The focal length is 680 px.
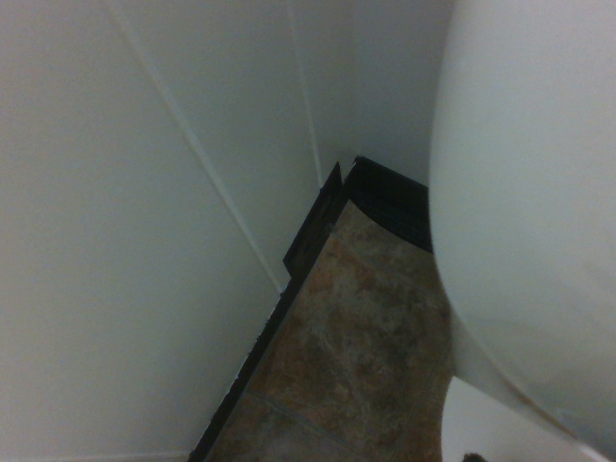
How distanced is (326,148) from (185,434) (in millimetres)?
304

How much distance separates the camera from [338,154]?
2.326 ft

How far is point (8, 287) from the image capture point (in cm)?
28.5

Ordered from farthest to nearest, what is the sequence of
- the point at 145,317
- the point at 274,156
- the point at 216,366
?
the point at 216,366 → the point at 274,156 → the point at 145,317

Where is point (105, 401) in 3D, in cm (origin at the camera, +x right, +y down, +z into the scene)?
(-12.7, 10.7, 43.6)

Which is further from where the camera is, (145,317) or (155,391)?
(155,391)

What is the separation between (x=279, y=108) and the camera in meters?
0.482

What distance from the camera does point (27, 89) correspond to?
0.241 meters

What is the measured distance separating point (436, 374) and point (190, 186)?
1.734 ft

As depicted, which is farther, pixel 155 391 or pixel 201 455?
pixel 201 455

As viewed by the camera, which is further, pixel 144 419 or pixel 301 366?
pixel 301 366

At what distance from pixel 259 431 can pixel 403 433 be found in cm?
17.2

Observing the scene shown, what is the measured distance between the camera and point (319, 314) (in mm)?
859

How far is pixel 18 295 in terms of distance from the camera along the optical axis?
0.295 m

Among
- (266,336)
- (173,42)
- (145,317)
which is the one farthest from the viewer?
(266,336)

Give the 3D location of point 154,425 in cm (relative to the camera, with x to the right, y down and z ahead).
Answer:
(-12.2, 15.5, 55.4)

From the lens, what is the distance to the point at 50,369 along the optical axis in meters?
0.349

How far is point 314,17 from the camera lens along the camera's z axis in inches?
18.35

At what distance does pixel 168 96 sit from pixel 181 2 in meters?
0.046

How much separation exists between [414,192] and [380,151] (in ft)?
0.297

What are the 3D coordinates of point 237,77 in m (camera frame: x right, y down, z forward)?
(-0.041, -0.089, 0.395)

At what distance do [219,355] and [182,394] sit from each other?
60 millimetres

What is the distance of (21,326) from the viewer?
307 mm
